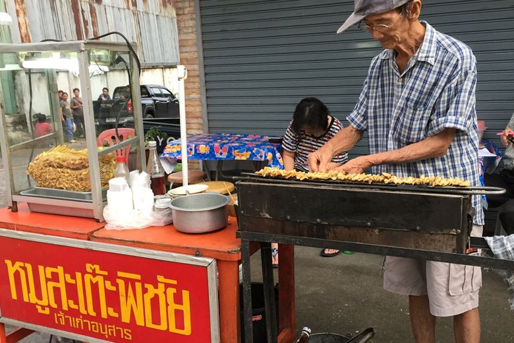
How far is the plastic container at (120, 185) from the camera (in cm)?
248.4
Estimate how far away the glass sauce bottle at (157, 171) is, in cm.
296.5
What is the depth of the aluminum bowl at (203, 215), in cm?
233.2
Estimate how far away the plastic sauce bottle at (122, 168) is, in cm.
260.0
